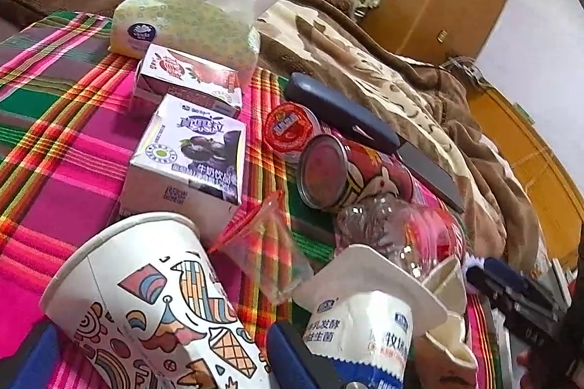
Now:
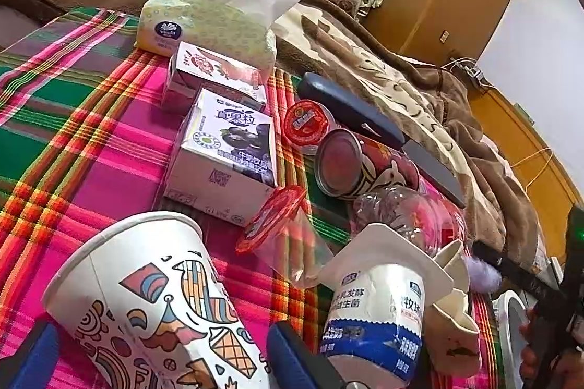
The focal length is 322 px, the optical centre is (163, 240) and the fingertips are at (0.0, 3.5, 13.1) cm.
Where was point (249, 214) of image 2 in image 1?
[214, 232]
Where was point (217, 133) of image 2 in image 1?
[176, 144]
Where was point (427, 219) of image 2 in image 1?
[419, 234]
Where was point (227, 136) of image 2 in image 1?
[187, 148]
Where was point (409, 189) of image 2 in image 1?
[400, 201]
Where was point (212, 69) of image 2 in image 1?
[182, 72]
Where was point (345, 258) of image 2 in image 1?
[323, 282]
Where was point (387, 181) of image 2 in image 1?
[376, 190]
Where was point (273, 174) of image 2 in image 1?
[239, 189]
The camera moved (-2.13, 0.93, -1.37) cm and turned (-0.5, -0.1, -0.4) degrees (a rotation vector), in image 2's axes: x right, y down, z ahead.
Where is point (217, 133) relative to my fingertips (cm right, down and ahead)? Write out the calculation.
In image 1: (176, 144)
Lens distortion: small
Without the rotation = (176, 144) rotated by (0.5, 0.1, 0.4) degrees = (177, 141)
Shift in x = 177 − 217 = -40 px
Pixels from centre = 177 − 163 = 14 px
Depth = (focal length × move right − pixels from centre × move ahead) ÷ shift = (322 × (-2.13) − 14 × (-1.37)) ÷ (-40) = (-685.86 − (-19.18)) ÷ (-40) = -666.68 ÷ (-40) = 16.7 cm
Right of the camera ≈ 2.9 cm
Down from the camera ≈ -5.8 cm
From the fingertips = (right, down, depth) − fingertips = (2.9, -5.8, 16.7) − (0.0, 3.5, 13.1) = (2.9, -9.3, 3.6) cm
Between the fingers? no
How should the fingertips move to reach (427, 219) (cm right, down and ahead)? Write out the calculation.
In image 1: (419, 234)
Lens distortion: too large to triangulate
Estimated depth ≈ 14.3 cm
Right of the camera ≈ 15.6 cm
Down from the camera ≈ -1.2 cm
From the fingertips = (right, down, depth) − fingertips = (15.6, -1.2, 14.3) − (0.0, 3.5, 13.1) = (15.6, -4.7, 1.2) cm
Between the fingers? no
